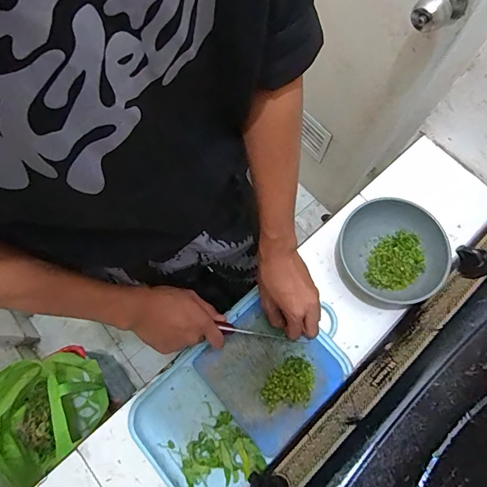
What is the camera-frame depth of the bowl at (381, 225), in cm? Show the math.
Opposite edges: (334, 252), (452, 252)
Actual size parallel to the image plane ≈ 18.4 cm
Apparent size = 452 - 334 = 118 px
Focal length ≈ 400 px
Distance from the camera = focal length * actual size / apparent size = 400 * 18.4 / 118 = 62.4 cm
